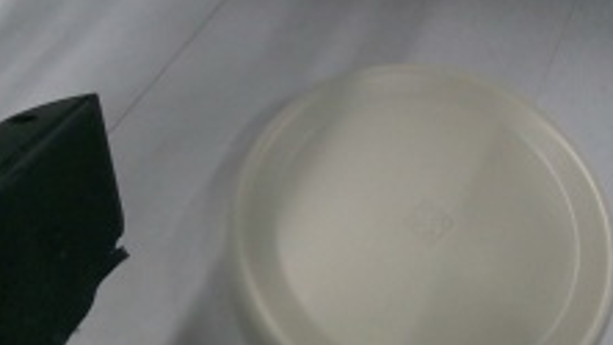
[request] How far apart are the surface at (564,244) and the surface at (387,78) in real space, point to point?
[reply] 55 millimeters
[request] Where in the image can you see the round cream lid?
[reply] (423,249)
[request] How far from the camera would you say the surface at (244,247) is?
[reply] 118 millimeters
